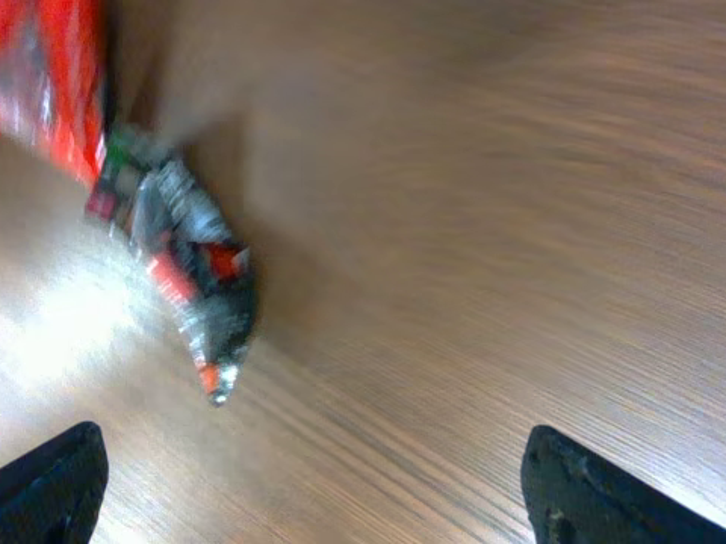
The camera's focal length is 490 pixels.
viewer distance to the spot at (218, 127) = 24 cm.
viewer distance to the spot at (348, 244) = 23 cm.
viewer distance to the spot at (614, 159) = 18 cm.
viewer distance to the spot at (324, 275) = 23 cm.
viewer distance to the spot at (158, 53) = 25 cm.
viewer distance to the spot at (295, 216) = 23 cm.
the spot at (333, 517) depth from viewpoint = 26 cm.
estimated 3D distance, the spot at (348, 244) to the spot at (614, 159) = 11 cm.
